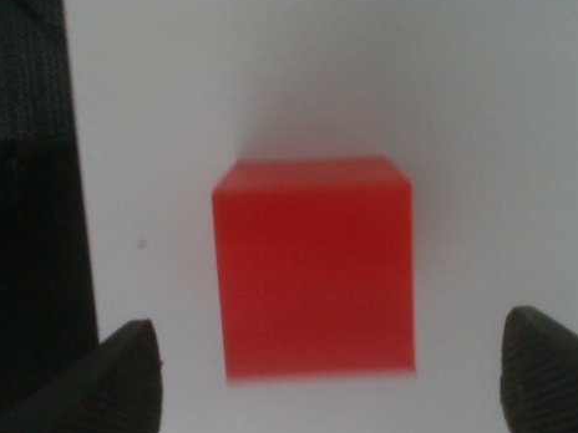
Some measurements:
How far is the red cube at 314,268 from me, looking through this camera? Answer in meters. 0.140 m
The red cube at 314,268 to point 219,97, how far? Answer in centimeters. 7.5 cm
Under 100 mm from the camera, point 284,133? No
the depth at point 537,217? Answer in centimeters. 18.9 cm
